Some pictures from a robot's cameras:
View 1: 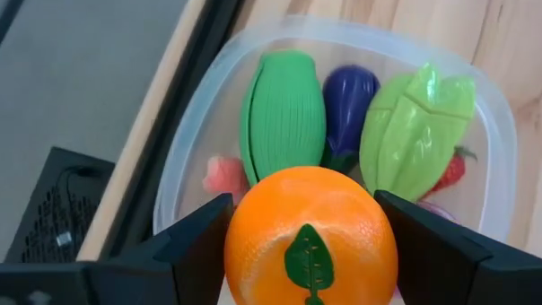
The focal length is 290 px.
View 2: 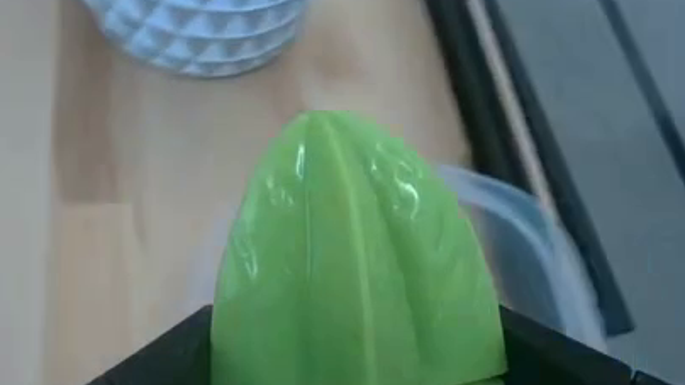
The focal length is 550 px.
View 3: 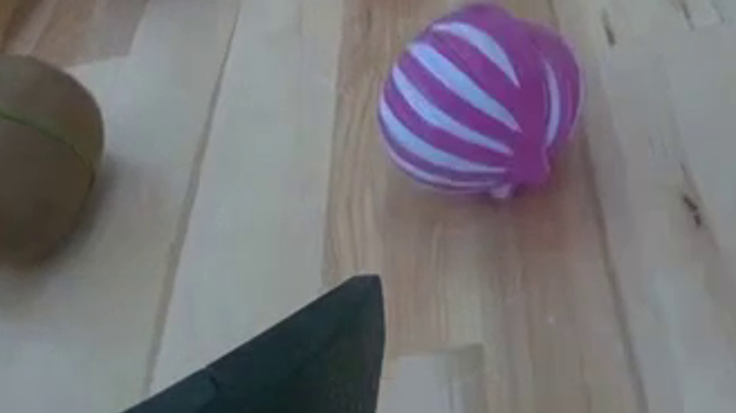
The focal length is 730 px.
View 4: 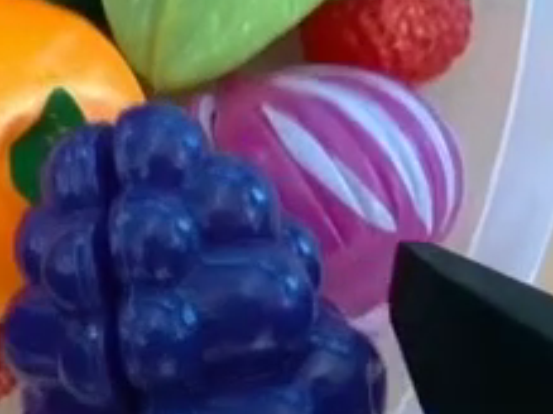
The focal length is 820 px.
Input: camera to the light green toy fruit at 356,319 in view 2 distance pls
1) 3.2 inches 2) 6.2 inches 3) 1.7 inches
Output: 1) 3.2 inches
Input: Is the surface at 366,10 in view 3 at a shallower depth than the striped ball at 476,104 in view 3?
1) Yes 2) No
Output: 2) No
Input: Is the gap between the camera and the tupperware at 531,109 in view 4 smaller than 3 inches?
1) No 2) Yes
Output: 1) No
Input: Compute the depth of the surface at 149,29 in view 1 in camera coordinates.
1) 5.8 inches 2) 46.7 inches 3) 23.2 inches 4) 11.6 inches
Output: 2) 46.7 inches
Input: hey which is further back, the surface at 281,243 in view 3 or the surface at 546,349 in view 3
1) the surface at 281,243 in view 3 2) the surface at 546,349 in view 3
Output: 1) the surface at 281,243 in view 3
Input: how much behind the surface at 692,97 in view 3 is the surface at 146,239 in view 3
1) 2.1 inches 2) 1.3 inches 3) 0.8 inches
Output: 2) 1.3 inches
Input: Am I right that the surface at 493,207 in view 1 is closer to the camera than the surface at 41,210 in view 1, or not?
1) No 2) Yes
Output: 2) Yes
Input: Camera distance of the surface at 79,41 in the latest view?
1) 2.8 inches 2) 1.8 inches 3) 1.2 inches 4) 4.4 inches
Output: 4) 4.4 inches
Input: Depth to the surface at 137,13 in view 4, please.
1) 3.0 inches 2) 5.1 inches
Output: 2) 5.1 inches
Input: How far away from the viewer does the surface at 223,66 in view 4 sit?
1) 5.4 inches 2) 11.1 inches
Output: 1) 5.4 inches
